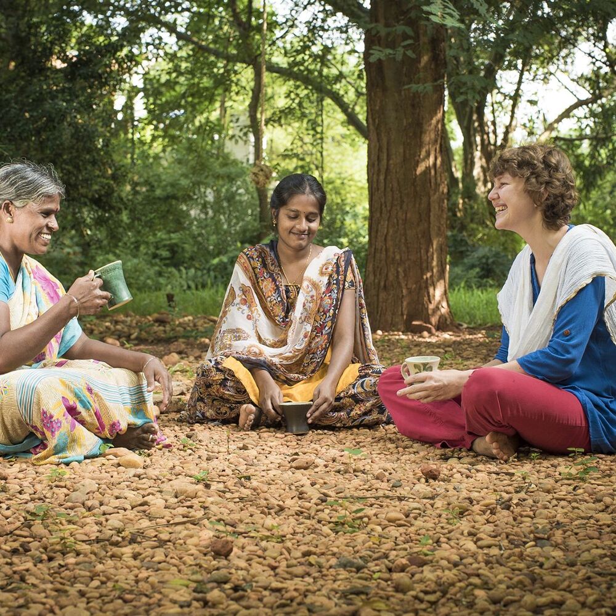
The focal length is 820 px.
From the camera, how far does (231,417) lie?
4730mm

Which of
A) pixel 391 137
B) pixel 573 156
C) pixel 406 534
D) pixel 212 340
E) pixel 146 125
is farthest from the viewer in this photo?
pixel 573 156

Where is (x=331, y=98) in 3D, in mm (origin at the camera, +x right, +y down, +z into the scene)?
(350, -3179, 12359)

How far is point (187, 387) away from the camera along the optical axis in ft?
18.9

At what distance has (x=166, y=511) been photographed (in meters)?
2.98

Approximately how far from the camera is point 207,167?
1250 cm

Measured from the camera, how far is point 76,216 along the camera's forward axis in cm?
932

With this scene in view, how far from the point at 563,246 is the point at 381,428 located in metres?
1.58

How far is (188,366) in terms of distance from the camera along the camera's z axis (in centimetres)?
659

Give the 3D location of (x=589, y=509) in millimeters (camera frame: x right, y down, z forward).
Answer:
(1010, 721, 2924)

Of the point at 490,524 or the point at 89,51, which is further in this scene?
the point at 89,51

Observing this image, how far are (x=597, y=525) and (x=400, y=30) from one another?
464 cm

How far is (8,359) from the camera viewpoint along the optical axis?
11.6 ft

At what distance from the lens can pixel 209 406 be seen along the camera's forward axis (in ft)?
15.5

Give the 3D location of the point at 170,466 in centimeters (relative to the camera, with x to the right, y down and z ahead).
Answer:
(-62, 71, 366)

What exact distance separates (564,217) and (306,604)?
223cm

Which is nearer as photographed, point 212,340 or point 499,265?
point 212,340

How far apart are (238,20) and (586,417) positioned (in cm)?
789

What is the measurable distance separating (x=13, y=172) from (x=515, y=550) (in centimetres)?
271

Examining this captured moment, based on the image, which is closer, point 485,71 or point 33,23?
point 33,23

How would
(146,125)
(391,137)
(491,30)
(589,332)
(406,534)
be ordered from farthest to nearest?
(146,125) → (391,137) → (491,30) → (589,332) → (406,534)

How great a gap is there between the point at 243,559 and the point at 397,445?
1.76m

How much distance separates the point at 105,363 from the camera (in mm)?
4098
